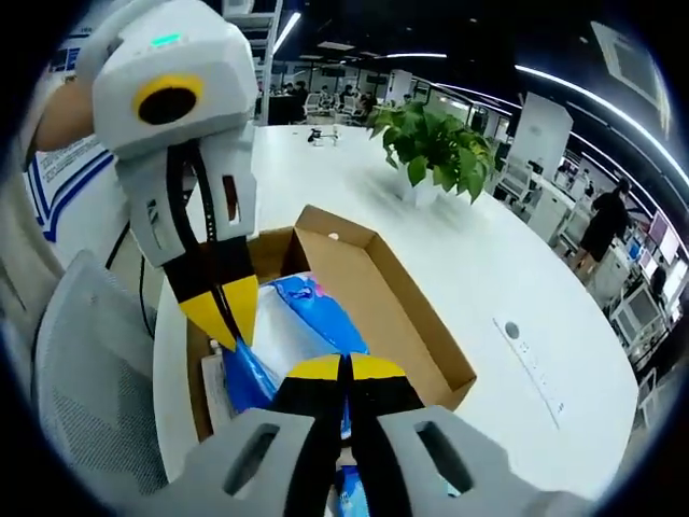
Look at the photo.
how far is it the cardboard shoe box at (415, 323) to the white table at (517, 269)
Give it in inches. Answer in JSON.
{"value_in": 15.8}
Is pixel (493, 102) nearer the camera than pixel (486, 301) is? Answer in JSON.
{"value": false}
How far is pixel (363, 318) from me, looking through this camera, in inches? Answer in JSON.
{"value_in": 10.5}
